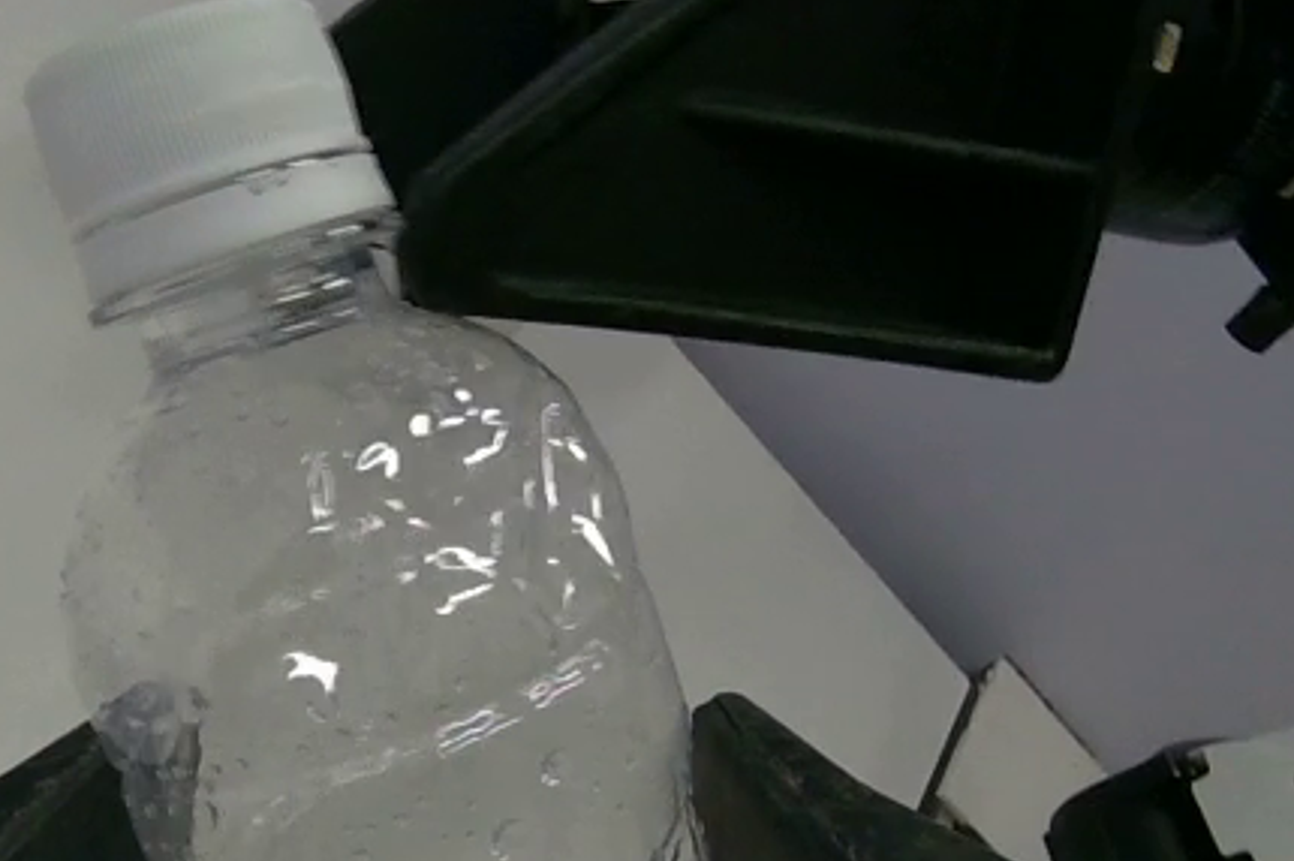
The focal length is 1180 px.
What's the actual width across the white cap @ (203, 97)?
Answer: 2.8 centimetres
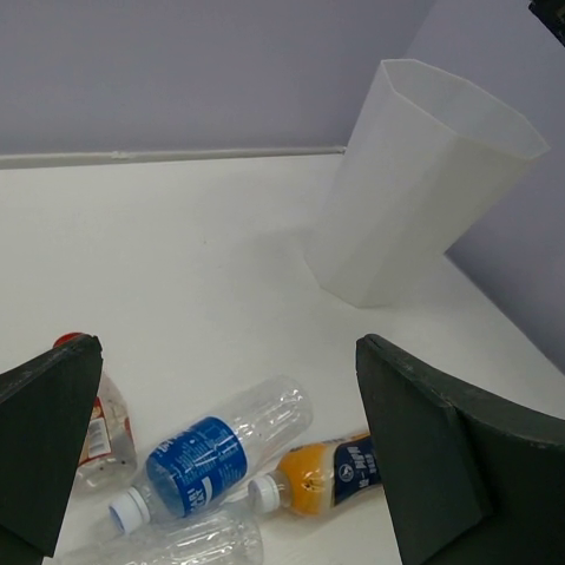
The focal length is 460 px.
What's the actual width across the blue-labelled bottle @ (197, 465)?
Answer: 6.2 centimetres
